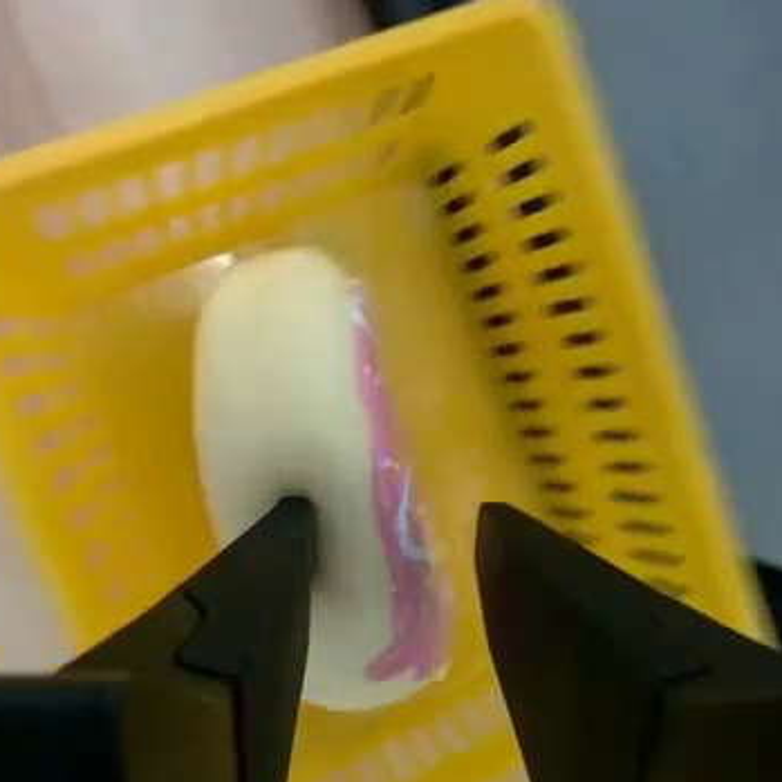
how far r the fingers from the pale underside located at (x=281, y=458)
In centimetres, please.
Around 2 cm to the pale underside located at (x=281, y=458).
